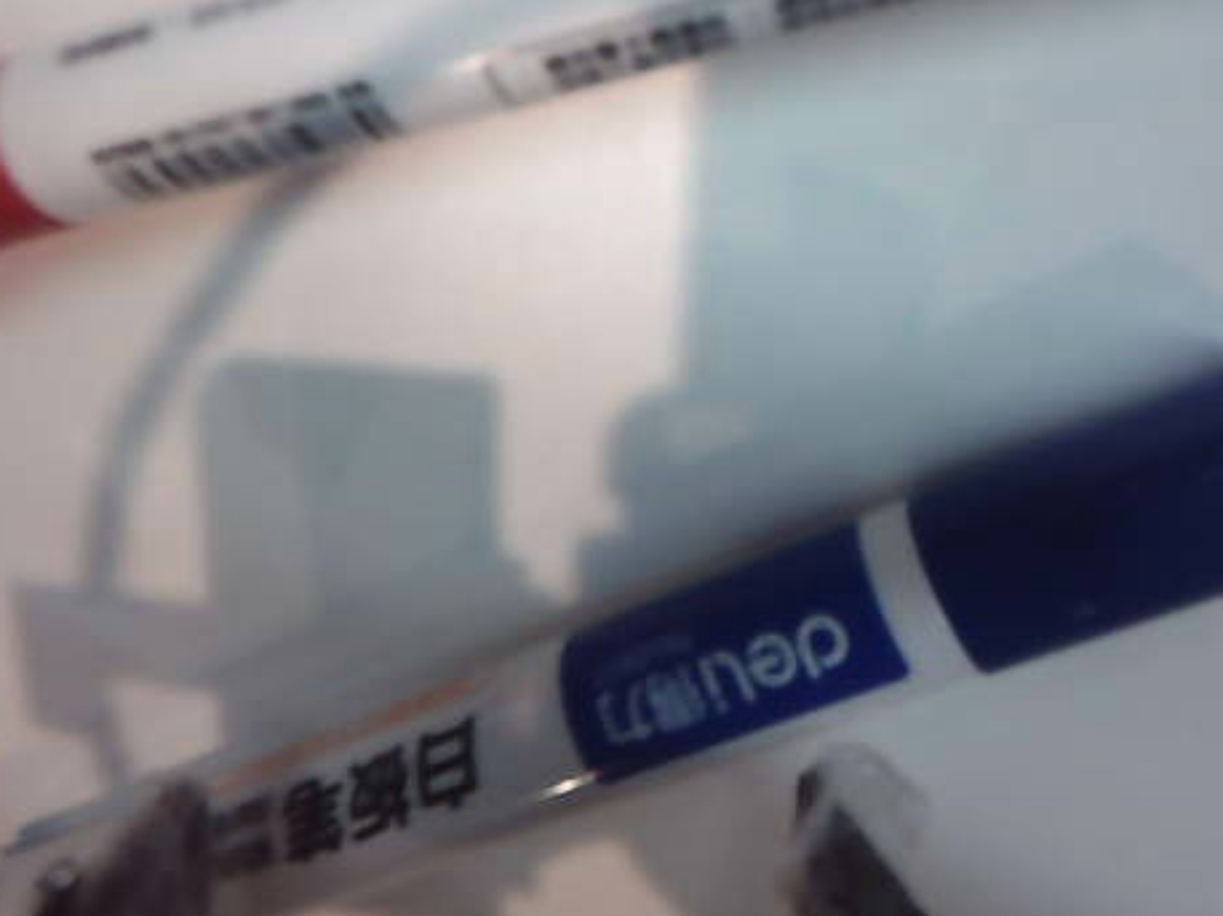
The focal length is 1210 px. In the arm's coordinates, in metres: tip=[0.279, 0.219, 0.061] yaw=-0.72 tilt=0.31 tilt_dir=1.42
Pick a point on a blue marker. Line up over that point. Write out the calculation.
Blue marker: pixel (1170, 503)
Where the gripper would land: (538, 707)
Gap right in the picture ≈ 0.048 m
Gap up in the picture ≈ 0.025 m
Picture right, in the arm's axes = (cos(yaw), sin(yaw)) = (cos(-0.72), sin(-0.72)) = (0.752, -0.659)
Picture up, in the arm's axes = (-sin(yaw), cos(yaw)) = (0.659, 0.752)
Move = gap right * picture right + gap up * picture up = 0.048 * (0.752, -0.659) + 0.025 * (0.659, 0.752) = (0.053, -0.013) m
Target = tip + move = (0.279, 0.219) + (0.053, -0.013) = (0.332, 0.206) m
Distance to move = sqrt(0.053^2 + (-0.013)^2) = 0.055 m
Lined up already (within 0.02 m)? 0.055 >= 0.02, so no
